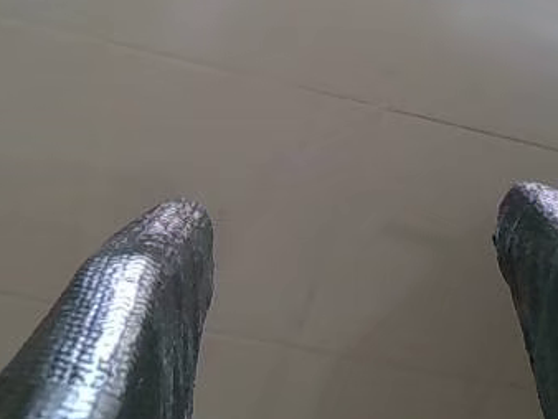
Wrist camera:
Of the spot at pixel (459, 126) and the spot at pixel (250, 345), the one with the larger depth is the spot at pixel (250, 345).
From where the picture was taken, the spot at pixel (276, 411) is about 62.8 centimetres away.
The spot at pixel (68, 68) sits 43.6 centimetres from the camera.
The camera sees the spot at pixel (80, 129) at a depth of 46.1 centimetres.
The photo places the spot at pixel (390, 141) at a depth of 45.9 centimetres.
Seen from the camera, the spot at pixel (380, 155) lies at a depth of 46.5 centimetres.
